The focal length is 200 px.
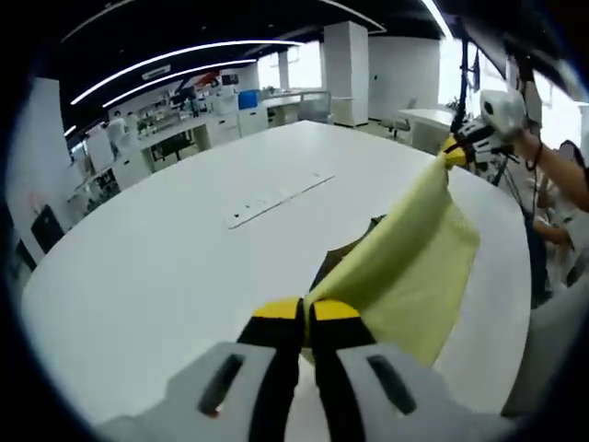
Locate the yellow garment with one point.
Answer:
(405,267)

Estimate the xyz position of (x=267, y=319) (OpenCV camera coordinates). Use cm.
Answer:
(-1.8, 5.0, 8.7)

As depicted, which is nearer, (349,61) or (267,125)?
(267,125)

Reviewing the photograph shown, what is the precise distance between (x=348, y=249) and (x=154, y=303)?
1.081 ft

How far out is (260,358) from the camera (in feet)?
0.184

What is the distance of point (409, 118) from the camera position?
1.746 m

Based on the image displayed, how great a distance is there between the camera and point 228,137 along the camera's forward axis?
2.055 meters

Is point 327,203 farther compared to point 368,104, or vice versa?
point 368,104

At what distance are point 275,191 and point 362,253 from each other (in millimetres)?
337

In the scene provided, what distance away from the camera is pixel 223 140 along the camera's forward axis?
202.8cm

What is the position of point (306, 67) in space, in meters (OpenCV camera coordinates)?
(0.115, -4.318, 4.381)

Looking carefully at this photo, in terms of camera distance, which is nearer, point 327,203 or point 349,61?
point 327,203

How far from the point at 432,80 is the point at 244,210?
4805mm

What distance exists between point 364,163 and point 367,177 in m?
0.096

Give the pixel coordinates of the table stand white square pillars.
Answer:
(346, 60)

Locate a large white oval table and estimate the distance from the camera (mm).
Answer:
[156, 267], 278 mm

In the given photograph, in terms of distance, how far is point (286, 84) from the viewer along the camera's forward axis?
5.139m

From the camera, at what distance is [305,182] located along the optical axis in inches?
18.58

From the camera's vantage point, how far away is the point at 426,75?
9.011 feet

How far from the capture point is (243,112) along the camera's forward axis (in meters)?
2.012

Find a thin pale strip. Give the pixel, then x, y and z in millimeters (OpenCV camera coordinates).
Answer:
[281, 198], at (-48, -43, 424)
